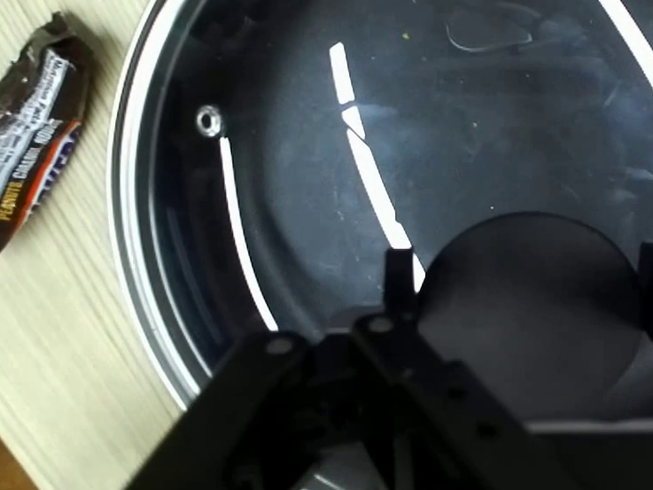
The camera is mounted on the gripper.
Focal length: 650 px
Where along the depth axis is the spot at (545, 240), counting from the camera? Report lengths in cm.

14.9

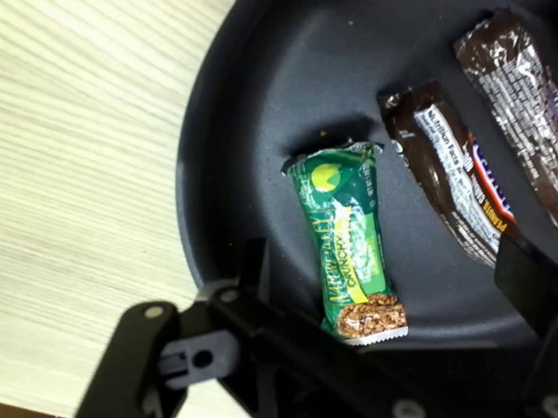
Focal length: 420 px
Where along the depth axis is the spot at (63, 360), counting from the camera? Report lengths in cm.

32.1

